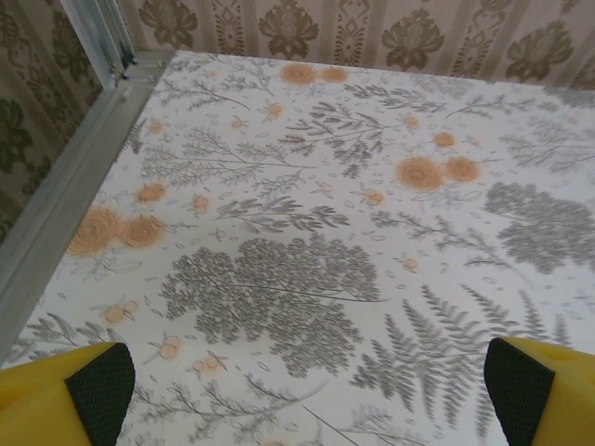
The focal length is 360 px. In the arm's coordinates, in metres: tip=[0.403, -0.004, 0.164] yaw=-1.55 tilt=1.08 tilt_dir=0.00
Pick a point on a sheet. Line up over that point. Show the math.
Sheet: at (309, 242)
Spot straight below the gripper: (296, 428)
Offset right in the image ≈ 0.010 m
Offset up in the image ≈ 0.129 m
Image right, in the arm's axes = (cos(yaw), sin(yaw)) = (cos(-1.55), sin(-1.55)) = (0.021, -1.000)
Image up, in the arm's axes = (-sin(yaw), cos(yaw)) = (1.000, 0.021)
Move = offset right × image right + offset up × image up = 0.010 × (0.021, -1.000) + 0.129 × (1.000, 0.021) = (0.129, -0.007) m
Target = tip + move = (0.403, -0.004) + (0.129, -0.007) = (0.532, -0.011) m
Length of the move = √(0.129² + (-0.007)²) = 0.129 m
Lined up before moving (within 0.02 m)? 0.129 ≥ 0.02, so no
